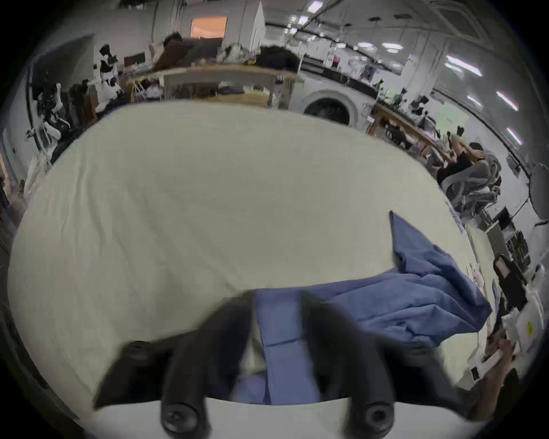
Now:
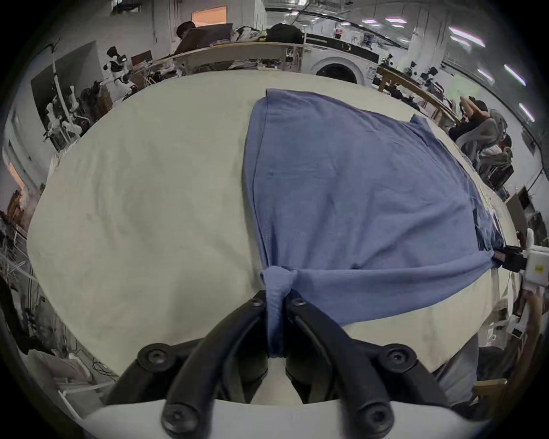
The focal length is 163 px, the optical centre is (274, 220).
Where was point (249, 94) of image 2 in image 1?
[207, 192]
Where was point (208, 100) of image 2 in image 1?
[150, 202]
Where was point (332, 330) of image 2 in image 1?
on the gripper
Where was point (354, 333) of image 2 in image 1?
out of view
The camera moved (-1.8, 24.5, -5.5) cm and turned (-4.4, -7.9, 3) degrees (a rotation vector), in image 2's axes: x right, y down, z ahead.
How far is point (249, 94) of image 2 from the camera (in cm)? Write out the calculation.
Match in image 1: (207, 192)
Lens distortion: too large to triangulate
Depth: about 31.6 cm
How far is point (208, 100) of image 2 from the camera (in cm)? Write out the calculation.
Match in image 1: (150, 202)
Lens distortion: too large to triangulate
Depth: about 29.5 cm
